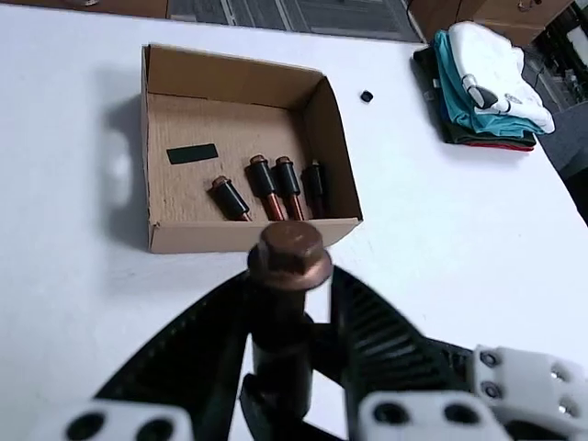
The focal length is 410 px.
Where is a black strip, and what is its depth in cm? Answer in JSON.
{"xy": [182, 155], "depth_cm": 43.5}
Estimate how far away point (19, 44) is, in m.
0.433
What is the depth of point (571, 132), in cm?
146.7
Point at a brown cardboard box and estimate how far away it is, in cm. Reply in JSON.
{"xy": [252, 107], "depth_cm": 49.7}
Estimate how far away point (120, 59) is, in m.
0.469
